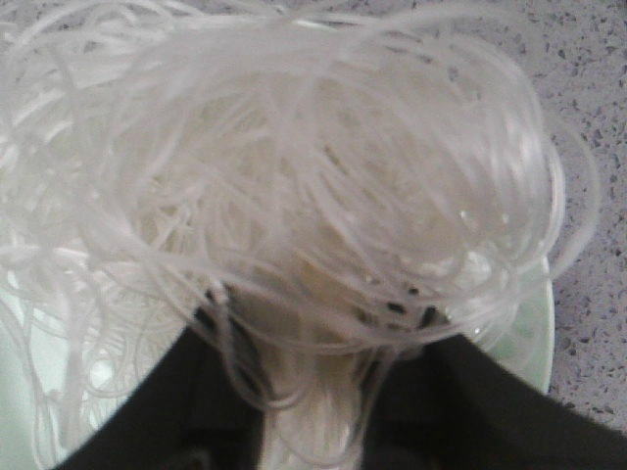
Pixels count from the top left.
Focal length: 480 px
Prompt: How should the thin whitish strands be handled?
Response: Grip the bundle gently and lift it slowly so that the strands don't break or slip out.

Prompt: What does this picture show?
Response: A dark gripper holds a tangled bundle of thin, whitish, noodle-like strands over a pale green dish on a speckled grey surface.

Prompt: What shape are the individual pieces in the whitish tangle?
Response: They are long, thin and curved, like loops of string.

Prompt: Who is nearer to the camera, the surface at <541, 311> or the surface at <128, 236>?
Response: The surface at <128, 236>

